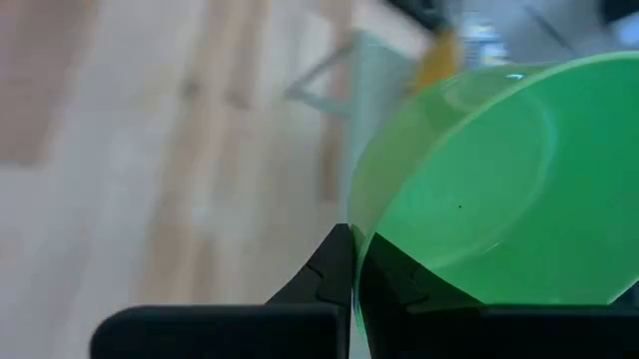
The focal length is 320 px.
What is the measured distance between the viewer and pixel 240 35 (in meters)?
0.390

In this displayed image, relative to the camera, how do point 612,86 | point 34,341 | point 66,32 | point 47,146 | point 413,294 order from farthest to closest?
point 66,32 > point 47,146 > point 34,341 > point 612,86 > point 413,294

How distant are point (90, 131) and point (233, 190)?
0.139 m

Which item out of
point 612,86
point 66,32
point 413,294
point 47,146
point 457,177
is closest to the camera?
point 413,294

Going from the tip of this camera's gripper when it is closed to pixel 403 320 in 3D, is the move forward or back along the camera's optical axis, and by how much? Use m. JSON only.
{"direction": "back", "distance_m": 0.051}

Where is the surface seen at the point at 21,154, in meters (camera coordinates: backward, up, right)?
(-0.255, 0.023, -0.238)

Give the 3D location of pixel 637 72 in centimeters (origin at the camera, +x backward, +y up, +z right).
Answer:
(-9.8, 3.4, 9.8)

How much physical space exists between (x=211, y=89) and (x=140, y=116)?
0.081 m

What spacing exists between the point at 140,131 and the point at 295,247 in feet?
0.665

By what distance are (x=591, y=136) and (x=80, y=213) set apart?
1.124 ft

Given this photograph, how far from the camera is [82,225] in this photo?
0.268 metres

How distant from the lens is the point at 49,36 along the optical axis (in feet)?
0.922

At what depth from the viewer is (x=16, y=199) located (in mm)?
248

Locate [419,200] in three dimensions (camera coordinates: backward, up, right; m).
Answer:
(-0.136, -0.008, 0.042)

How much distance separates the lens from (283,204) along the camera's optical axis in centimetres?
37.9

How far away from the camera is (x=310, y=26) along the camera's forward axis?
18.01 inches

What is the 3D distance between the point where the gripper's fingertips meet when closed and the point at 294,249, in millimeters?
276

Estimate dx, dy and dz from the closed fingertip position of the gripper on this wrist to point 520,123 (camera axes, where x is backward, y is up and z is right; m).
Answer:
(-0.019, 0.042, 0.070)

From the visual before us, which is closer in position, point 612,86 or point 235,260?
point 612,86

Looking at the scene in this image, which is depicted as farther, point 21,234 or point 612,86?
point 21,234

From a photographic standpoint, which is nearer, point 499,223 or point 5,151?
point 499,223

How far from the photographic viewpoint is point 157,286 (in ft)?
0.950

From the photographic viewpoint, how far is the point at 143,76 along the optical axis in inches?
12.55

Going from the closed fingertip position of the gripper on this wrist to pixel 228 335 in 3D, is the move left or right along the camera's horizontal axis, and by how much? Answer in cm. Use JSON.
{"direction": "left", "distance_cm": 2.1}

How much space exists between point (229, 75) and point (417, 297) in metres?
0.366

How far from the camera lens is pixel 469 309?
0.038 meters

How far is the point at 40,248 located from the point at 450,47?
1.259ft
